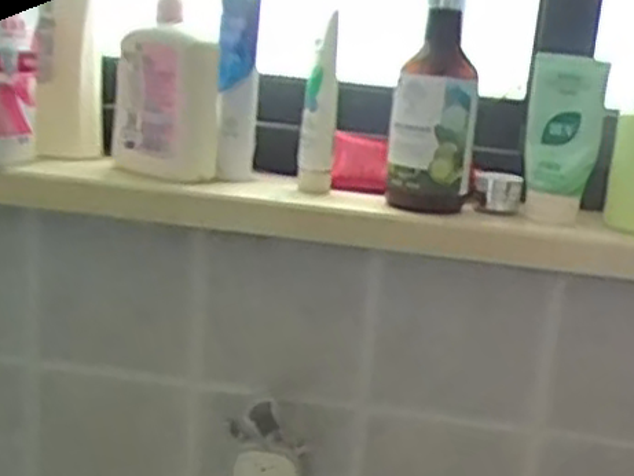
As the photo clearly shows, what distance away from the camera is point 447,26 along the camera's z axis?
2.298 ft

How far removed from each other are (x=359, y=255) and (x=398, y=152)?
0.086 meters

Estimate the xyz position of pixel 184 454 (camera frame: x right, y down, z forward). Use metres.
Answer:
(-0.116, 0.190, 0.795)

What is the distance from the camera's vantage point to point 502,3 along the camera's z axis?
79.3 centimetres

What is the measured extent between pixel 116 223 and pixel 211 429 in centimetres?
19.8

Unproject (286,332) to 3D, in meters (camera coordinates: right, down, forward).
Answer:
(-0.025, 0.078, 0.746)

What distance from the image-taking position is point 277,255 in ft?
2.326

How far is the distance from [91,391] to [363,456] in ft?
0.804

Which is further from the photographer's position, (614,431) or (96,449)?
(96,449)

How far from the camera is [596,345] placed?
0.704m

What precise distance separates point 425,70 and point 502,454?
0.324 m

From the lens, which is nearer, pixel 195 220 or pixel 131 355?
pixel 195 220

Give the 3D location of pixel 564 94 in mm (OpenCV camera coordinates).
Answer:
(201, -117, 719)

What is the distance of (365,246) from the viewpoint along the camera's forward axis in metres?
0.693

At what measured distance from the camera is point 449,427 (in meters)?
0.748

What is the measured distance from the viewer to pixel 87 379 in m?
0.795

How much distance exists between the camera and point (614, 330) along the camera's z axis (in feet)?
2.289

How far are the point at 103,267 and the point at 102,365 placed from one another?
0.098 m

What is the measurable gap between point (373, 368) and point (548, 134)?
0.782ft

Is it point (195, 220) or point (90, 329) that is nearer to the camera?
point (195, 220)

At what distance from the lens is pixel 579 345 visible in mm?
706
